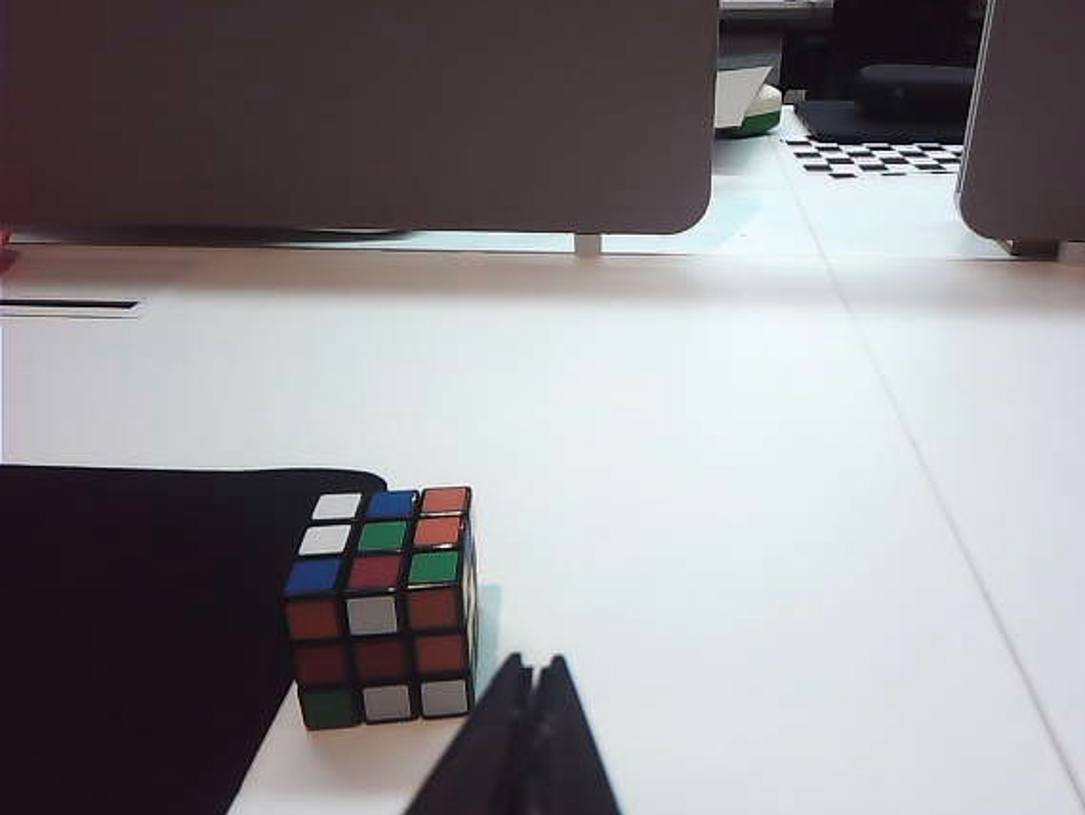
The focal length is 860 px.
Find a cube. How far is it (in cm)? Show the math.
Location: (378, 588)
Endpoints: (372, 495), (389, 720)
Span in the image = sqrt((389 - 372)^2 + (720 - 495)^2) = 226 px
Actual span: about 7.6 cm
Depth = focal length * actual span / span in the image = 860 * 7.6 / 226 = 28.9 cm
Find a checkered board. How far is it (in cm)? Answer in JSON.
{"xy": [832, 159], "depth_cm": 104.8}
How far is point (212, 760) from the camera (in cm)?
28.1
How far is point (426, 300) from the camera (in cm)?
64.7
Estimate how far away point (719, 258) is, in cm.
73.2
